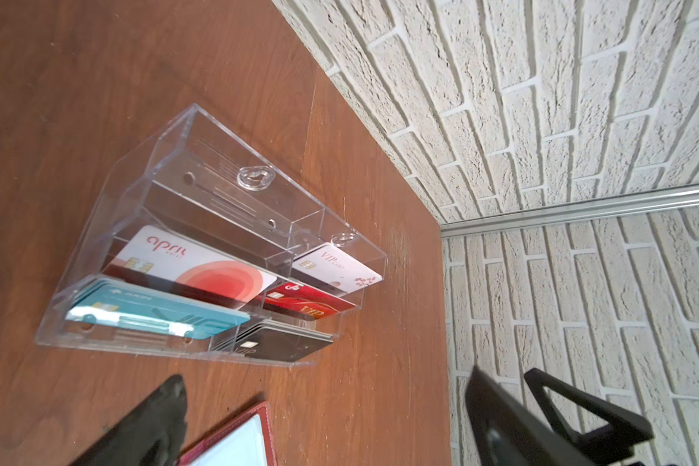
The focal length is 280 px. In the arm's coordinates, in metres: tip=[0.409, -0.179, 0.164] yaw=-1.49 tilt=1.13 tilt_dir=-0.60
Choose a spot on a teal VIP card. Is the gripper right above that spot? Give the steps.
Teal VIP card: pixel (117, 303)
Where the gripper would land: (135, 358)
Error right in the picture ≈ -0.028 m
Error up in the picture ≈ 0.029 m
Picture right, in the arm's axes = (cos(yaw), sin(yaw)) = (cos(-1.49), sin(-1.49)) = (0.081, -0.997)
Picture up, in the arm's axes = (-sin(yaw), cos(yaw)) = (0.997, 0.081)
Move = error right × picture right + error up × picture up = -0.028 × (0.081, -0.997) + 0.029 × (0.997, 0.081) = (0.027, 0.030) m
Target = tip + move = (0.409, -0.179) + (0.027, 0.030) = (0.436, -0.149) m
Length of the move = √(0.027² + 0.030²) = 0.040 m
Lined up (within 0.02 m)? 0.040 ≥ 0.02, so no
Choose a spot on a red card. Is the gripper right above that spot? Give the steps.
Red card: pixel (294, 296)
Where the gripper would land: (135, 358)
Error right in the picture ≈ 0.082 m
Error up in the picture ≈ 0.037 m
Picture right, in the arm's axes = (cos(yaw), sin(yaw)) = (cos(-1.49), sin(-1.49)) = (0.081, -0.997)
Picture up, in the arm's axes = (-sin(yaw), cos(yaw)) = (0.997, 0.081)
Move = error right × picture right + error up × picture up = 0.082 × (0.081, -0.997) + 0.037 × (0.997, 0.081) = (0.044, -0.079) m
Target = tip + move = (0.409, -0.179) + (0.044, -0.079) = (0.453, -0.258) m
Length of the move = √(0.044² + (-0.079)²) = 0.090 m
Lined up (within 0.02 m)? 0.090 ≥ 0.02, so no
